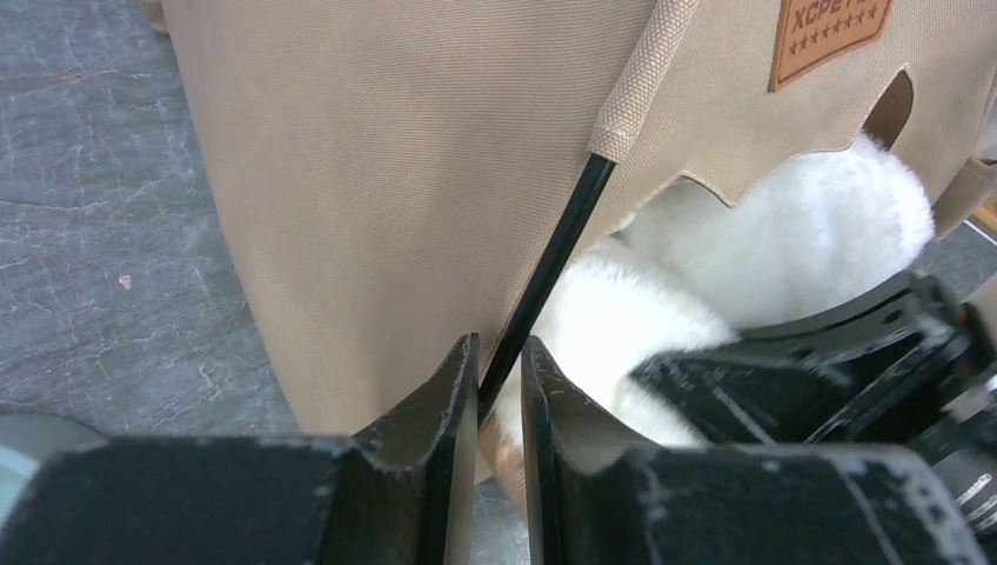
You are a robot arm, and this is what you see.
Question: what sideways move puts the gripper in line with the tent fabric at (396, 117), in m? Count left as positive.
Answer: +0.029

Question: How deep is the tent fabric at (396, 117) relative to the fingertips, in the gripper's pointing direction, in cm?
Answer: 4.5

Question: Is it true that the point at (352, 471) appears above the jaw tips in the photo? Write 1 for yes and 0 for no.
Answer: 0

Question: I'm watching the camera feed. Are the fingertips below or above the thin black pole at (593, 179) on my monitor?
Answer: below

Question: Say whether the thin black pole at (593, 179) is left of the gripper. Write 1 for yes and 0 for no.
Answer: 0

